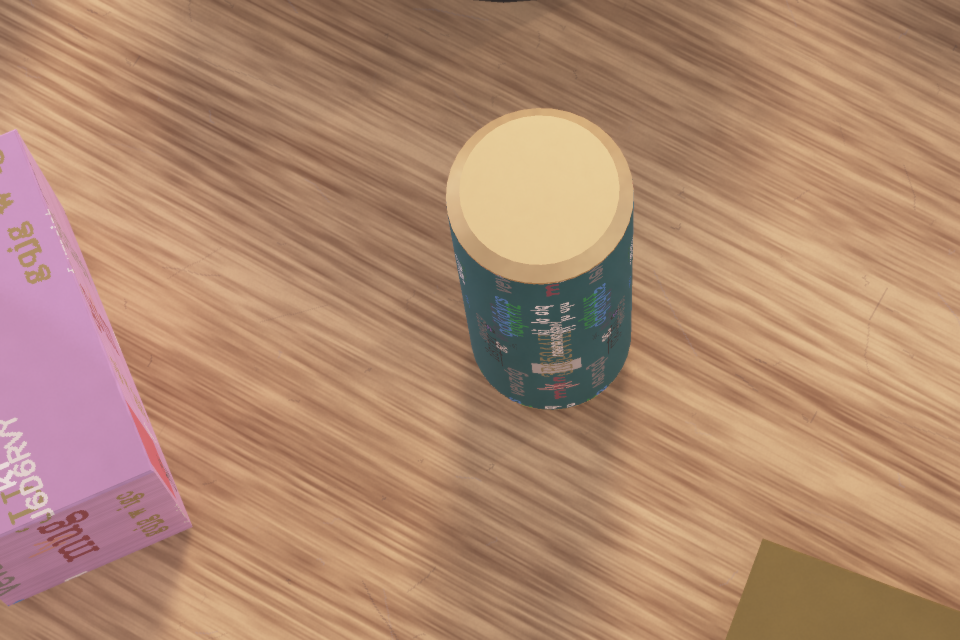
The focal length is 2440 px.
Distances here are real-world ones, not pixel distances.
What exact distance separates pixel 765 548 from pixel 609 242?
13.6 centimetres

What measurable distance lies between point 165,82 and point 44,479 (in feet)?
0.58

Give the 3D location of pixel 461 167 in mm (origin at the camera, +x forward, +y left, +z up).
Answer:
(688, 5, 43)

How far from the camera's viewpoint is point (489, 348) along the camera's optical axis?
2.491 feet

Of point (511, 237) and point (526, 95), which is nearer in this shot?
point (511, 237)

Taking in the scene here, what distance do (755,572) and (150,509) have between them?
0.19 meters

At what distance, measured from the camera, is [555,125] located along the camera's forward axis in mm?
690

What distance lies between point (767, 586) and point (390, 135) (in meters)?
0.20

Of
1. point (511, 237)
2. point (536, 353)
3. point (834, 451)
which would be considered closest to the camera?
point (511, 237)

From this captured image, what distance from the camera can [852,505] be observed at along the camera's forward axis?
787mm

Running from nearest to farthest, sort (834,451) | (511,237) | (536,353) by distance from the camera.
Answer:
1. (511,237)
2. (536,353)
3. (834,451)

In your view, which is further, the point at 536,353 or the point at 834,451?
the point at 834,451

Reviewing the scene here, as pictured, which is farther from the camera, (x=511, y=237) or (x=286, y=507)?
(x=286, y=507)

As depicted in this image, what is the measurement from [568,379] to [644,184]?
0.299ft

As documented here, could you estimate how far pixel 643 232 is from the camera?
821mm

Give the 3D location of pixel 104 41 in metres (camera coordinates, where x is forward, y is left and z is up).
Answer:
(0.854, 0.131, 0.098)

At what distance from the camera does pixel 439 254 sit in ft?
2.70

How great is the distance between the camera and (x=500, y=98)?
0.84 m

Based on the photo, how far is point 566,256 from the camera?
2.221 feet

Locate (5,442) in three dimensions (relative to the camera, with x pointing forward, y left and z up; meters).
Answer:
(0.734, 0.143, -0.037)

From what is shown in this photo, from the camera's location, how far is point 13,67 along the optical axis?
2.797ft

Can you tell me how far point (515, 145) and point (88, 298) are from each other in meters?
0.16

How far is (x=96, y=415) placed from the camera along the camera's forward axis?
735 millimetres
